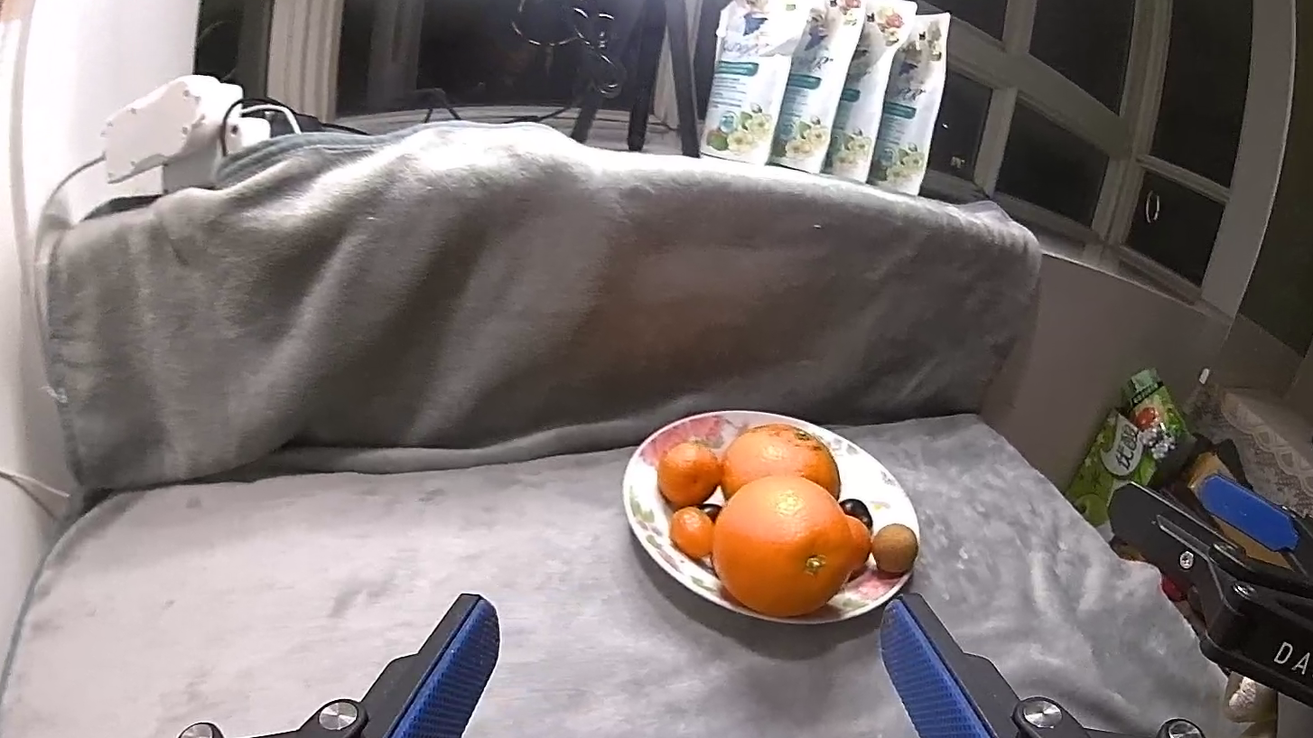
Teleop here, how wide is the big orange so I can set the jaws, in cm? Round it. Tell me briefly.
Maybe 6cm.
